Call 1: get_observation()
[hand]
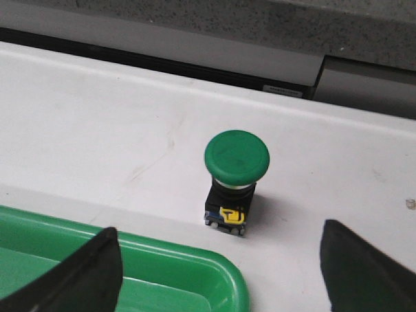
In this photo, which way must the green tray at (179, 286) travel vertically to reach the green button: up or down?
up
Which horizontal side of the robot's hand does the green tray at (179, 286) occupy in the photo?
left
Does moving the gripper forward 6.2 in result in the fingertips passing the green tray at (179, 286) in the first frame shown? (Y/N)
Y.
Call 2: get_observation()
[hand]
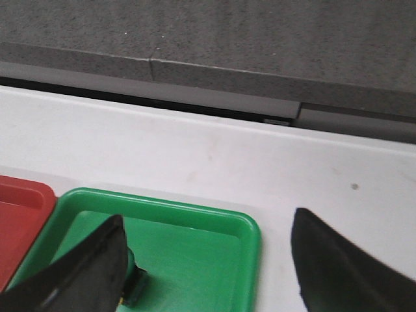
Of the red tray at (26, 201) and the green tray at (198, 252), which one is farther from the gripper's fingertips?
red tray
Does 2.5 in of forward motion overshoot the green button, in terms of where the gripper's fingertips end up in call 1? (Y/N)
N.
